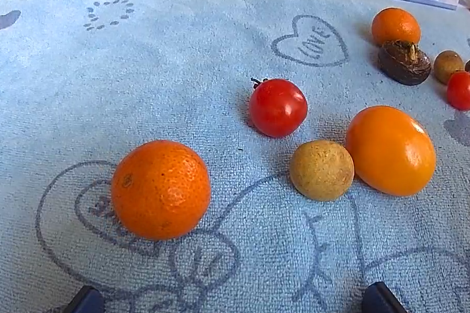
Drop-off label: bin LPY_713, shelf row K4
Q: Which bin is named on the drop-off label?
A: Bin LPY_713
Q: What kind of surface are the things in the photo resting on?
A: A light blue patterned towel-like cloth
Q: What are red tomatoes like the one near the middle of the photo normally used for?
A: They are eaten, either raw or cooked in dishes.
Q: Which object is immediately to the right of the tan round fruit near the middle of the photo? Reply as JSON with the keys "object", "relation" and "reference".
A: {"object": "smooth yellow-orange round fruit", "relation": "next to, on the right of", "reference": "tan round fruit"}
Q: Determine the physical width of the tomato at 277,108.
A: About 2.9 centimetres.
